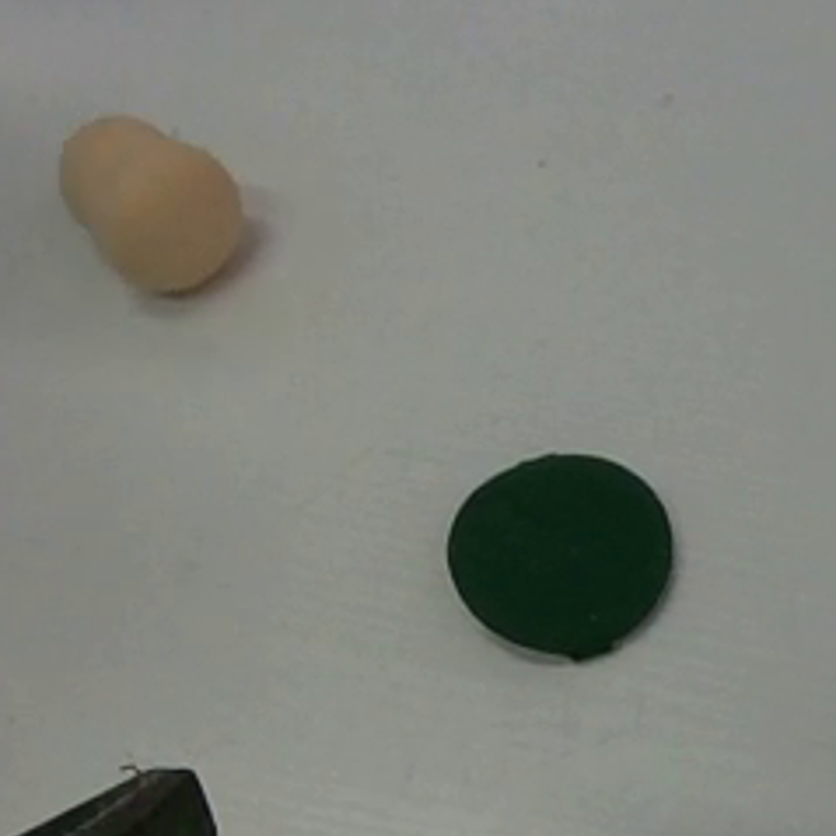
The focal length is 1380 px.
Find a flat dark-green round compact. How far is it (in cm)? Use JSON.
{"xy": [561, 554], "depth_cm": 31.8}
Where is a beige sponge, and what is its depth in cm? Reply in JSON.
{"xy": [155, 208], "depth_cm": 34.5}
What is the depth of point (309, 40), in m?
0.406
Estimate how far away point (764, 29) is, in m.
0.389
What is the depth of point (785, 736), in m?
0.301
